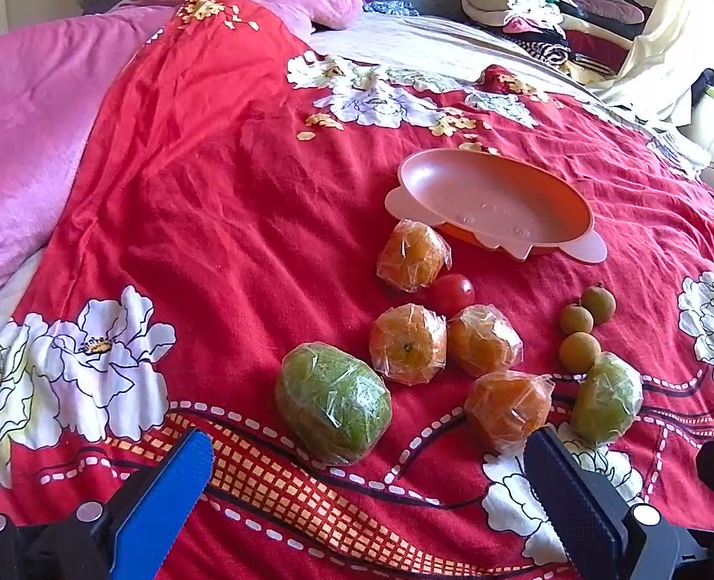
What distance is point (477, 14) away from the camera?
148.8cm

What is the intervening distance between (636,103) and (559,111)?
4.386 ft

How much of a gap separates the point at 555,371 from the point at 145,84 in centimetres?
40.9

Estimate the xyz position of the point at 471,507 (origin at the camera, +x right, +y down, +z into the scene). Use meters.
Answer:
(0.050, 0.094, 0.143)

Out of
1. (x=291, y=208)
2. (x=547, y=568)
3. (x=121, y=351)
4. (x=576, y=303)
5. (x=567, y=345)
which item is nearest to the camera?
(x=547, y=568)

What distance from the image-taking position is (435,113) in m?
0.407

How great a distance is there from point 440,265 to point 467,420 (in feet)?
0.290

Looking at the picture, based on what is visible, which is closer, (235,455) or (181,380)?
(235,455)

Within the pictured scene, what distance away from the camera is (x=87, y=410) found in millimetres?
151

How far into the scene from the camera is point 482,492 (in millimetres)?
147

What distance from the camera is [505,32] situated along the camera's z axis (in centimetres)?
134.8

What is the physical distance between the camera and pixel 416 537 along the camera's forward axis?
0.135 metres

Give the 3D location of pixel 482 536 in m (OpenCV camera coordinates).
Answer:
(0.055, 0.105, 0.135)

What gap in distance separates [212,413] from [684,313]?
0.335 m

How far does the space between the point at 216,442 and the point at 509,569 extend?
144 millimetres

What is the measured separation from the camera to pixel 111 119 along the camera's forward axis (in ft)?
0.869

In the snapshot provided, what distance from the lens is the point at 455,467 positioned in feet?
0.509

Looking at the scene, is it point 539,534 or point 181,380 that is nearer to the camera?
point 539,534

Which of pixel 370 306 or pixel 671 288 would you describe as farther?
pixel 671 288

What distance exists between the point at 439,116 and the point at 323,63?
259 millimetres

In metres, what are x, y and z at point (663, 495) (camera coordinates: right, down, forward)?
(0.172, 0.109, 0.140)

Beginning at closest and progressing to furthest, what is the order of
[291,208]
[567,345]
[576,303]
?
[567,345] → [576,303] → [291,208]

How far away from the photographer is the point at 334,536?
133mm
